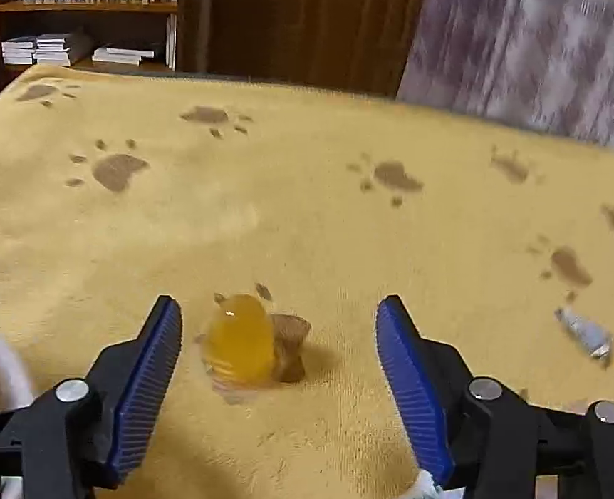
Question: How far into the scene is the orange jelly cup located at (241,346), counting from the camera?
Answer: approx. 19.4 cm

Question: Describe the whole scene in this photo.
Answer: A gripper with two ridged fingers reaches over a surface covered by a cloth with brown paw prints, with a shiny, rounded, translucent item between the fingers. A small silvery item lies off to the right. Behind the surface are a shelf with stacked books or papers, dark wood and patterned fabric.

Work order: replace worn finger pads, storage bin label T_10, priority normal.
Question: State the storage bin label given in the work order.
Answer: T_10

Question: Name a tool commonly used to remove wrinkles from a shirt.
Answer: A clothes iron

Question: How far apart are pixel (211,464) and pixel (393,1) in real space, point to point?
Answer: approx. 170.4 cm

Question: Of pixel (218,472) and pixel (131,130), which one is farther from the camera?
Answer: pixel (131,130)

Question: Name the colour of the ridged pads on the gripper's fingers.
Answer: Blue

